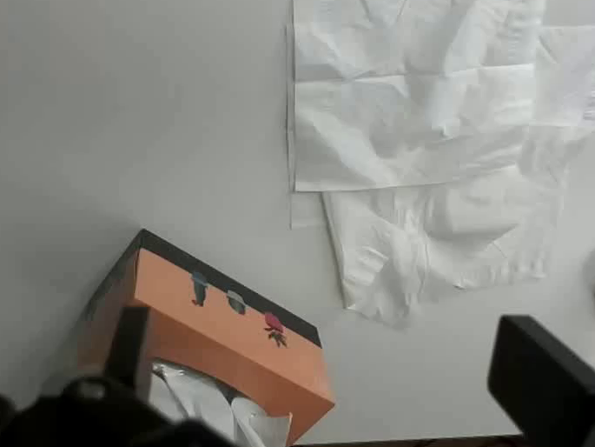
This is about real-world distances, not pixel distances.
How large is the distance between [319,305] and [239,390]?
16.0 cm

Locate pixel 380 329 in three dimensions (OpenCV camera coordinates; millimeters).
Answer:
(95, 124, 763)

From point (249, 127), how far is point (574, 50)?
297 millimetres

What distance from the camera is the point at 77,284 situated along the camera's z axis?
66.6 cm

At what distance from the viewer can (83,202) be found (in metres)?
0.619

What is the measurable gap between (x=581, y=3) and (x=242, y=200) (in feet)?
1.120

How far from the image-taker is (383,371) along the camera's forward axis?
0.799 m

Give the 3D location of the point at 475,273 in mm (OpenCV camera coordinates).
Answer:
(193, 56, 737)

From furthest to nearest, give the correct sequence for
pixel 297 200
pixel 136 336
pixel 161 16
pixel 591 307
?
pixel 591 307 > pixel 297 200 > pixel 161 16 > pixel 136 336

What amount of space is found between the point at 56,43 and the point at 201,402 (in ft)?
1.136

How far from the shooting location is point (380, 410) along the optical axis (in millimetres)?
836

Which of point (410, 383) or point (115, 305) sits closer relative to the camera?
point (115, 305)

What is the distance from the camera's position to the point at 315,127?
61.6 cm

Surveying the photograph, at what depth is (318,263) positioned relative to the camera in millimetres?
698

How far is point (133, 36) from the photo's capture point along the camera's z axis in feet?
1.800

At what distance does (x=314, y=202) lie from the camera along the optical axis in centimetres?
65.8

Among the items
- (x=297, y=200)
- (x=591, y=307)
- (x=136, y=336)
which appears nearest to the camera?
(x=136, y=336)

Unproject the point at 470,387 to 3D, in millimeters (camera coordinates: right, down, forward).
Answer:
(216, 208, 835)

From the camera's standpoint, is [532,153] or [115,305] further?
[532,153]

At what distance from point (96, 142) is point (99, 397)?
51.9 cm

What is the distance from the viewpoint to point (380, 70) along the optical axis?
599 millimetres

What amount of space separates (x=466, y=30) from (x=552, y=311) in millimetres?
365

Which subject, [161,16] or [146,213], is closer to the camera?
[161,16]
